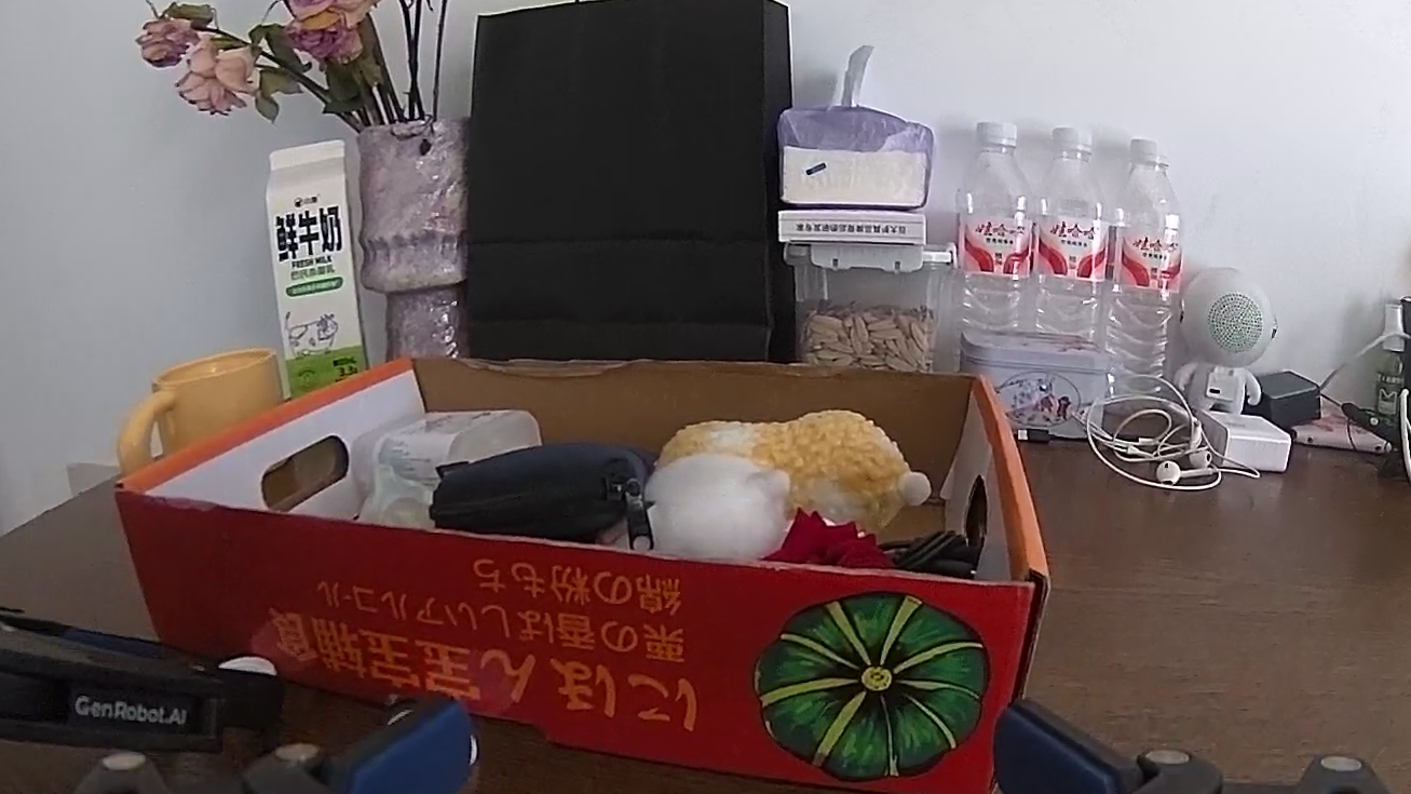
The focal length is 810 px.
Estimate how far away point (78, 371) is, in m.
0.939
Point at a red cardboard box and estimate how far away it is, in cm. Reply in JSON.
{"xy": [862, 678], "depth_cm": 19.6}
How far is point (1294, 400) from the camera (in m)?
0.536
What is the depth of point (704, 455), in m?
0.277
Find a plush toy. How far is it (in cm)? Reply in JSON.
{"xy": [843, 469], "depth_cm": 30.4}
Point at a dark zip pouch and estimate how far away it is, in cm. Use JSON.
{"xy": [556, 488], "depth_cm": 24.5}
